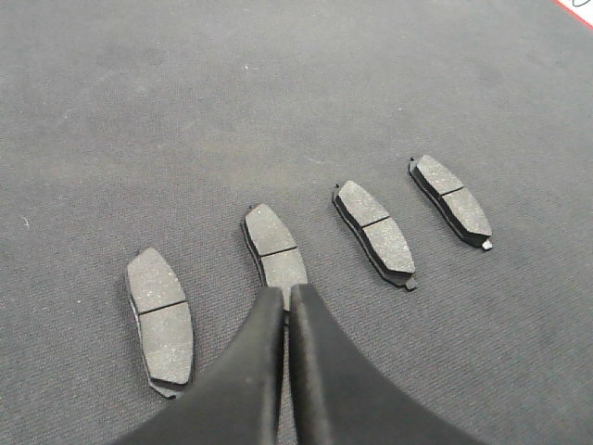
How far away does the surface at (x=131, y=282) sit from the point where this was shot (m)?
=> 0.318 m
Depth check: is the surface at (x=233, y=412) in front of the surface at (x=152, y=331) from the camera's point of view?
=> yes
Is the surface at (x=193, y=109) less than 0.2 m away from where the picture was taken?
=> no
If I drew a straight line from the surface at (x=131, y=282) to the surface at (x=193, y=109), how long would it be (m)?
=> 0.201 m
